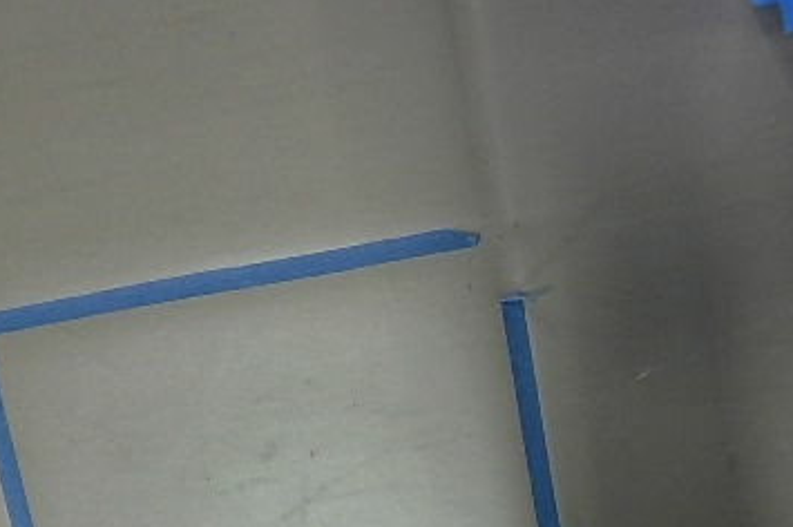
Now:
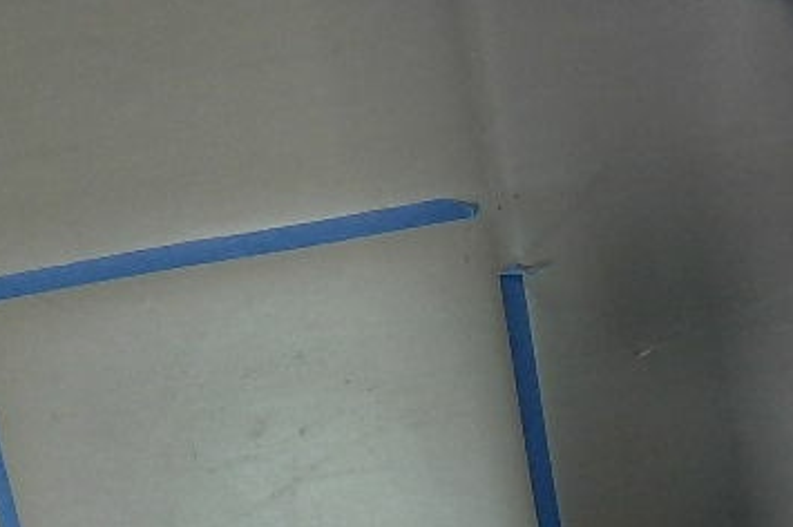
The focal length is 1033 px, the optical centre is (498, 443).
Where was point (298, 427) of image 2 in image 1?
[307, 450]
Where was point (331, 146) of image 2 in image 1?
[339, 179]
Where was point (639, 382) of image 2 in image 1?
[638, 403]
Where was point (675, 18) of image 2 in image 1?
[667, 55]
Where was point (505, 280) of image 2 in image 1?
[507, 305]
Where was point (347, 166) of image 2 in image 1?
[354, 198]
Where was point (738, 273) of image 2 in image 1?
[731, 297]
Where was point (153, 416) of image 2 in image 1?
[167, 440]
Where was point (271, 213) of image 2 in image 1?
[281, 243]
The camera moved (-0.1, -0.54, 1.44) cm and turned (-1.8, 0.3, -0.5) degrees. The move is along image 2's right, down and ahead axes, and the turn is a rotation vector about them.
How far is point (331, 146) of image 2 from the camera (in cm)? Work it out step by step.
In image 1: (339, 179)
Lens distortion: small
Without the rotation = (339, 179) rotated by (1.8, -0.3, 0.5) degrees = (335, 142)
Shift in x = 335 - 331 = 4 px, too small to triangulate
Estimated depth ~ 43.2 cm
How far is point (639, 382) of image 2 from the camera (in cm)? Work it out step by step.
In image 1: (638, 403)
Lens distortion: small
Without the rotation = (638, 403) rotated by (1.8, -0.3, 0.5) degrees = (633, 372)
Shift in y = 372 - 382 = -10 px
Pixels from centre = 372 - 443 = -71 px
Depth = (focal length * move down - pixels from centre * move ahead) / shift = (1033 * (-0.54) - (-71) * 1.44) / (-10) = (-557.82 - (-102.24)) / (-10) = -455.58 / (-10) = 45.6 cm
